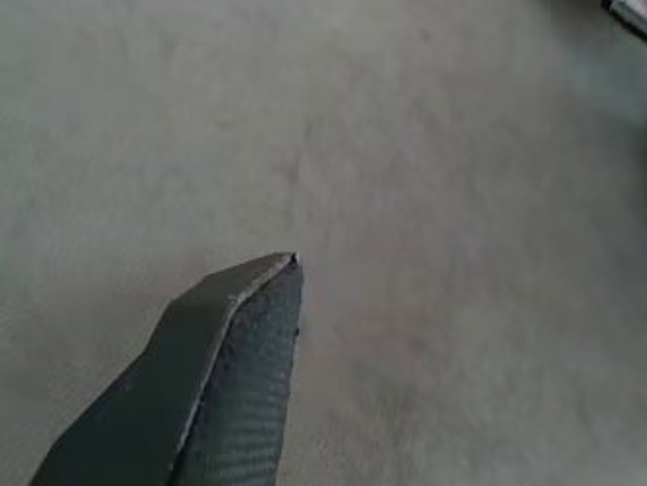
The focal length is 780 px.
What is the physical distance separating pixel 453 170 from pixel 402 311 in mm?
35

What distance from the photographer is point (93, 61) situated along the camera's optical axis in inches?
4.57

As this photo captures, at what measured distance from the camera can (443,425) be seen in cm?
11.6

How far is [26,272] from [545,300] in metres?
0.088

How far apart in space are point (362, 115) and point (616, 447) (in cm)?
7.4

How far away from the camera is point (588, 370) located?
0.137 metres

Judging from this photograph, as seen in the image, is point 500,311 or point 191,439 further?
point 500,311

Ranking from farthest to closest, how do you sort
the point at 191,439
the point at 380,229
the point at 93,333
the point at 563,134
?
the point at 563,134
the point at 380,229
the point at 93,333
the point at 191,439

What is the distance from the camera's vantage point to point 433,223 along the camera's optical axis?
0.444 feet

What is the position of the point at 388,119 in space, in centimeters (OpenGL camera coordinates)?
(1.2, 2.3, -14.2)

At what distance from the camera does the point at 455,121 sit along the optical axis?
151mm

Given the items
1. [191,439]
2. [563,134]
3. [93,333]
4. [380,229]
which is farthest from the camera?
[563,134]

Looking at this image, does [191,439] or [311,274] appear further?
[311,274]

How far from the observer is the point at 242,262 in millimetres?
111

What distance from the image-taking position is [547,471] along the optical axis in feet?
0.398

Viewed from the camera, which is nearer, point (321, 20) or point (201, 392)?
point (201, 392)

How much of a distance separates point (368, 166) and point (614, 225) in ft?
0.204

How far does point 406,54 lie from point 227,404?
0.312 ft

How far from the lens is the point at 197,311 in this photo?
9.0 cm

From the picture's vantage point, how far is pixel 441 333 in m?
0.124

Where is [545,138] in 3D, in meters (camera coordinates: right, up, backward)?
(0.048, 0.023, -0.164)

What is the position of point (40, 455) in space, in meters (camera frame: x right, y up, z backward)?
(-0.029, -0.022, -0.087)
